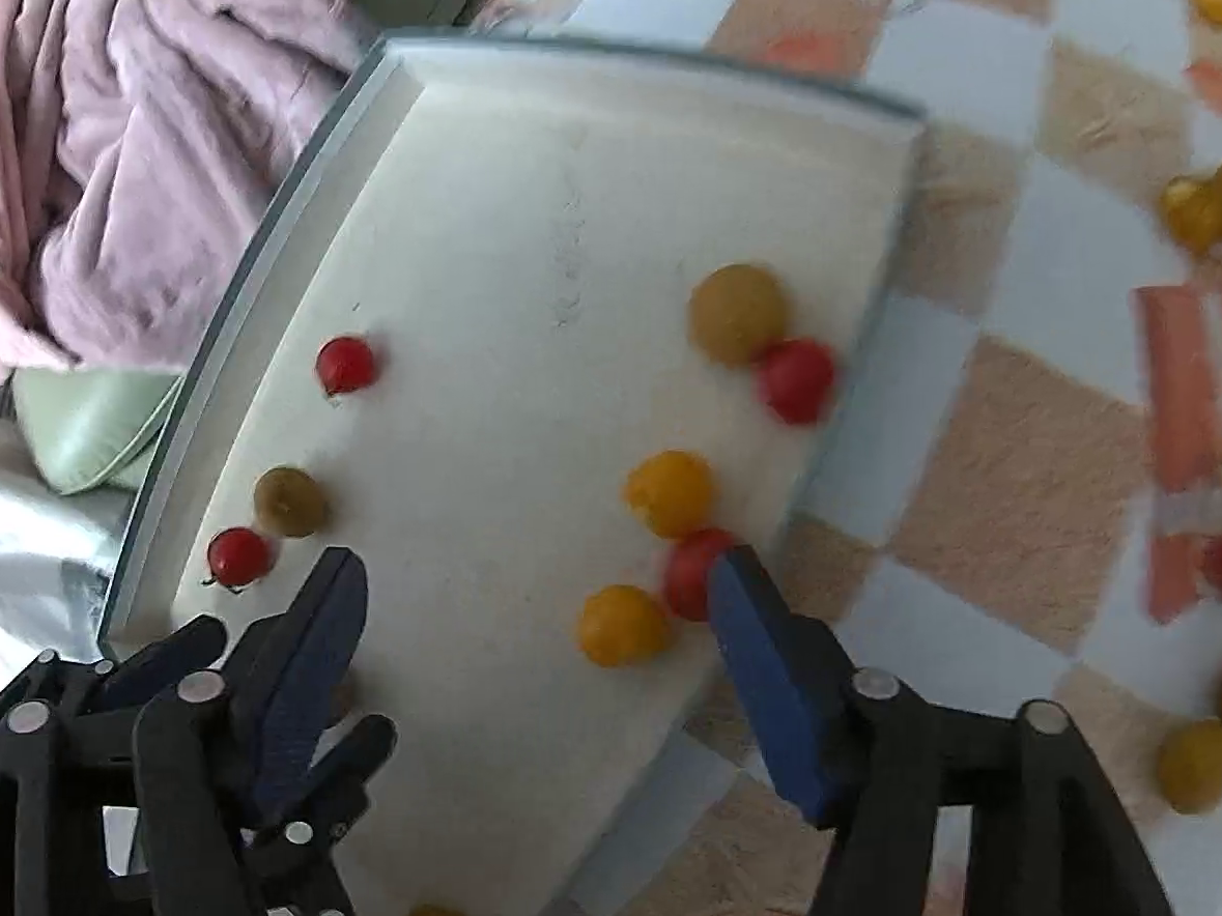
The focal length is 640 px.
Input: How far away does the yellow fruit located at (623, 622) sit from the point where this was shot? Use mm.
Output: About 146 mm from the camera.
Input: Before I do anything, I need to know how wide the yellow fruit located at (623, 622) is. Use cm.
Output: About 2.2 cm, judging by the image.
